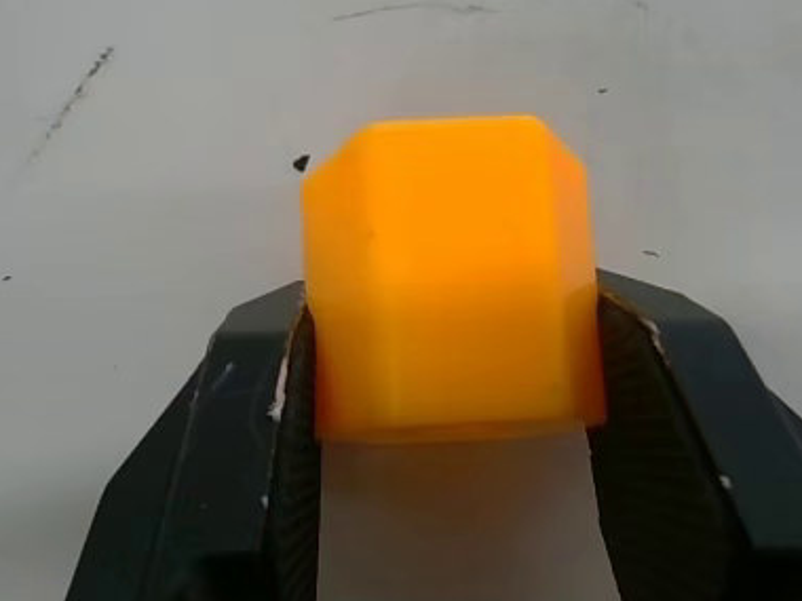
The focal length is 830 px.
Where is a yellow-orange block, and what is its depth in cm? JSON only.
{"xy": [444, 226], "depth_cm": 8.1}
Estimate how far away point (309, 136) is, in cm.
10.9
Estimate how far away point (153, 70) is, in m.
0.113
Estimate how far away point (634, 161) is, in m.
0.109
